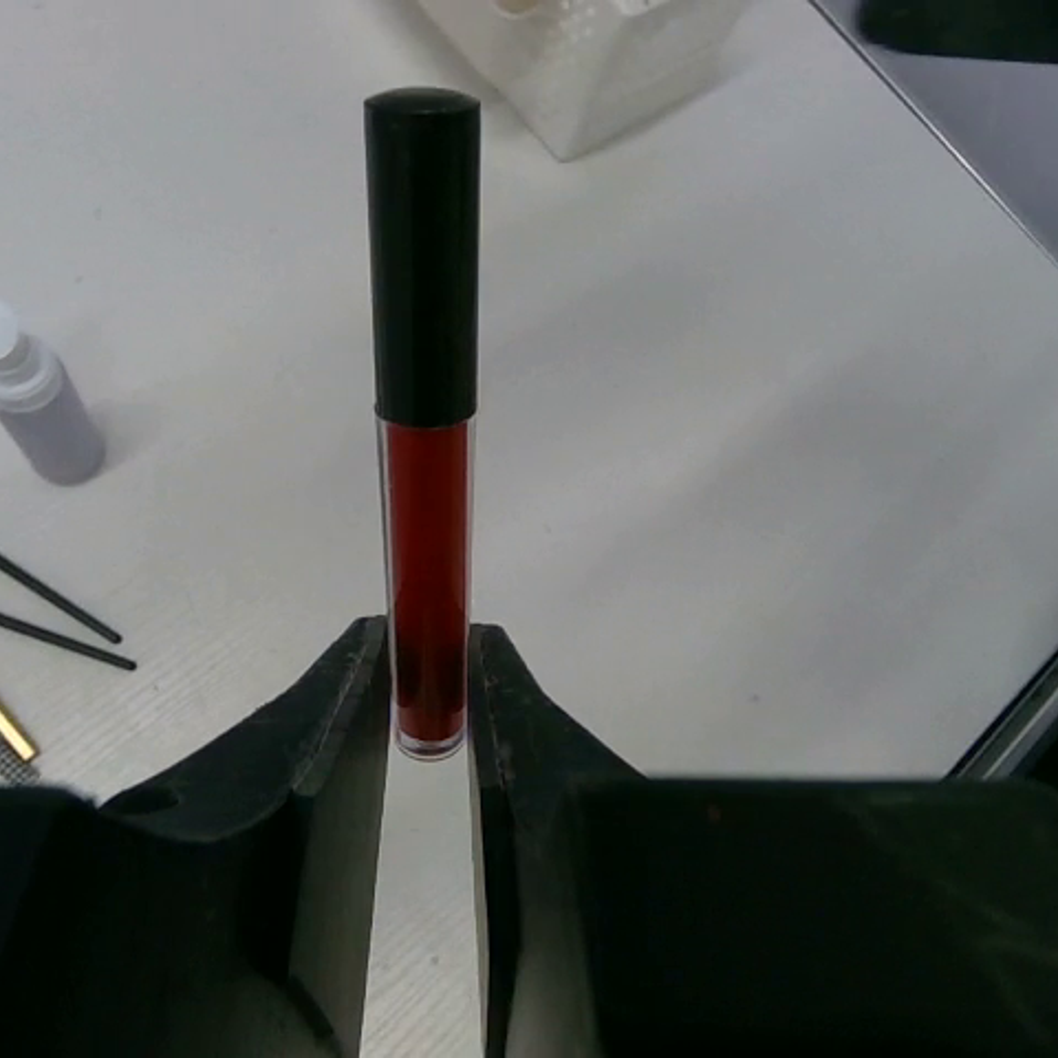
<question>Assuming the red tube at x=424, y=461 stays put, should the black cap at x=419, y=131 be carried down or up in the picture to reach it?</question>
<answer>Down.</answer>
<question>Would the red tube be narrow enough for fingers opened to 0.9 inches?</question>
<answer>Yep.</answer>
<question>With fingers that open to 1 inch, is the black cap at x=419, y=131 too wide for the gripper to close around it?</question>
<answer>Nope.</answer>
